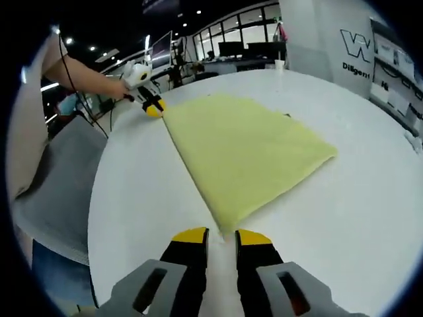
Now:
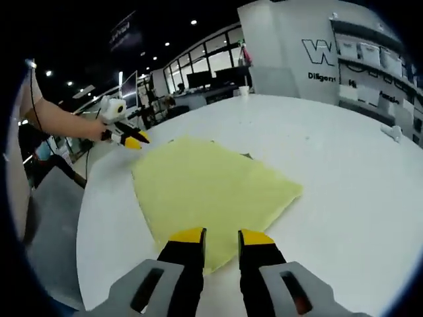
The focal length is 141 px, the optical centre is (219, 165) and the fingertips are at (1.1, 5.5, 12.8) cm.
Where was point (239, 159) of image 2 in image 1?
[278, 118]
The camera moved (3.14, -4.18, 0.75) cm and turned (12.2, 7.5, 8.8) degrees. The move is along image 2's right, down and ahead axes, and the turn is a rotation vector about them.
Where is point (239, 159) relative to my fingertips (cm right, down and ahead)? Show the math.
In image 1: (278, 118)
Lens distortion: too large to triangulate
Estimated depth ~ 27.8 cm
Right of the camera = (x - centre x) * depth / focal length = (239 - 219) * 27.8 / 141 = 3.9 cm
Down from the camera = (y - centre y) * depth / focal length = (159 - 165) * 27.8 / 141 = -1.2 cm
Offset = (right, down, depth) - fingertips = (3.9, -1.2, 27.8) - (1.1, 5.5, 12.8) = (2.8, -6.7, 15.0) cm
Would the fingertips close on that exact spot? no
